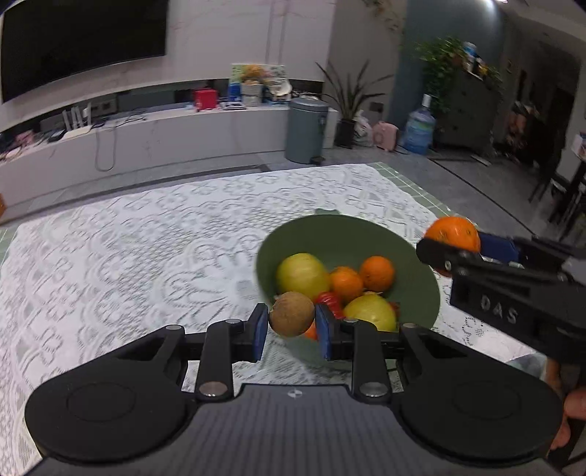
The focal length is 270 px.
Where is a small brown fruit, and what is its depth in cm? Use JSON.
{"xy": [292, 314], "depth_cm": 14.3}
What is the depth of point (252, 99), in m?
1.632
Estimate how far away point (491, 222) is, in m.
1.474
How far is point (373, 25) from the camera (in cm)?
164.3
